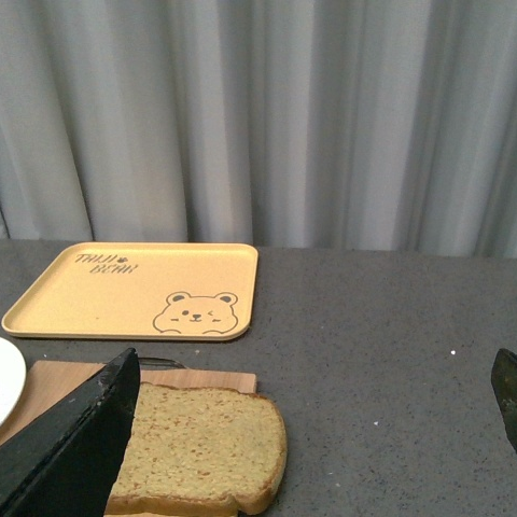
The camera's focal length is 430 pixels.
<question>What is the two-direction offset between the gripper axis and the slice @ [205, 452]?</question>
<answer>left: 2.5 inches; down: 9.4 inches</answer>
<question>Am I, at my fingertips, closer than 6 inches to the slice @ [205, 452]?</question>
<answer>no</answer>
